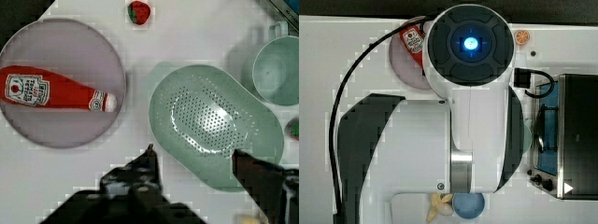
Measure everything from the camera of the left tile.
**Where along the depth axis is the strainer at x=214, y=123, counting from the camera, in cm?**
56.0 cm

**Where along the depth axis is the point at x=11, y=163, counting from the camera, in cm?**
56.3 cm

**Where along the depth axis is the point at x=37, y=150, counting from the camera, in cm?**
56.6 cm

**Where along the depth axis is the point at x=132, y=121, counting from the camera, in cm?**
57.7 cm

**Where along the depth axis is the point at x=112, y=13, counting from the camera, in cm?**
57.9 cm

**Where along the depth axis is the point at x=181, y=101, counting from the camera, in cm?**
55.7 cm

